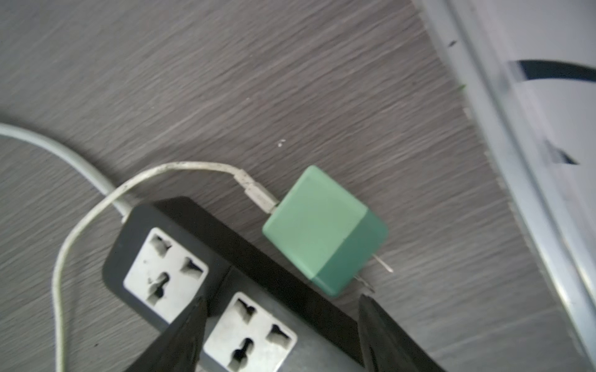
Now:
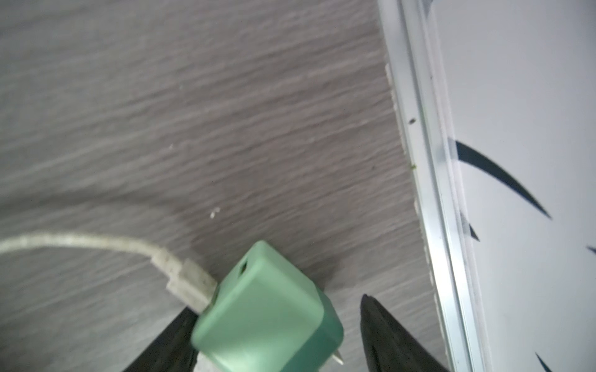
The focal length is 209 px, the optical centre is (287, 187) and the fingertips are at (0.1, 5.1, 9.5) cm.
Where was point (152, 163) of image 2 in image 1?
[237, 112]
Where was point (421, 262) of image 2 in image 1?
[485, 168]
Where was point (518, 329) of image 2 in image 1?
out of view
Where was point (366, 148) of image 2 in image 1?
[403, 67]
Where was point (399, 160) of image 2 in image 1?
[438, 71]
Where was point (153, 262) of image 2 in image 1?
[235, 178]
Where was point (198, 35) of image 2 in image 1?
[260, 17]
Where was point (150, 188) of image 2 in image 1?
[236, 131]
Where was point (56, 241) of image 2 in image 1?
[179, 165]
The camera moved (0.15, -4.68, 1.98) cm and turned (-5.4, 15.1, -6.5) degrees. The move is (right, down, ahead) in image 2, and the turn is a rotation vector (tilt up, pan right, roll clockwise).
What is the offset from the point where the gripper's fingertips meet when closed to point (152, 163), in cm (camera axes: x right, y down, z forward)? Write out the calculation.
In image 1: (237, 112)
Lens distortion: small
Corrected for the turn = (237, 112) rotated by (5.4, -15.1, 6.5) degrees = (181, 70)
Parallax in y = 70 − 163 = -93 px
Pixels from centre = 70 − 187 = -117 px
Depth = (focal length × move down − pixels from centre × move ahead) / parallax = (209 × (-4.68) − (-117) × 1.98) / (-93) = (-978.12 − (-231.66)) / (-93) = -746.46 / (-93) = 8.0 cm
Right of the camera = (x − centre x) × depth / focal length = (152 − 287) × 8.0 / 209 = -5.2 cm
Down from the camera = (y − centre y) × depth / focal length = (163 − 187) × 8.0 / 209 = -0.9 cm
From the fingertips = (right, down, depth) − fingertips = (-5.2, -0.9, 8.0) − (0.1, 5.1, 9.5) = (-5.3, -6.0, -1.5) cm
Between the fingers? no
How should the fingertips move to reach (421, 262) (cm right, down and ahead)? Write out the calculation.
In image 1: (485, 168)
Lens distortion: small
Corrected for the turn = (485, 168) rotated by (5.4, -15.1, 6.5) degrees = (402, 169)
Parallax in y = 169 − 262 = -93 px
Pixels from centre = 169 − 187 = -18 px
Depth = (focal length × move down − pixels from centre × move ahead) / parallax = (209 × (-4.68) − (-18) × 1.98) / (-93) = (-978.12 − (-35.64)) / (-93) = -942.48 / (-93) = 10.1 cm
Right of the camera ≈ 6.5 cm
Down from the camera ≈ 3.4 cm
From the fingertips = (right, down, depth) − fingertips = (6.5, 3.4, 10.1) − (0.1, 5.1, 9.5) = (6.4, -1.7, 0.6) cm
Between the fingers? no
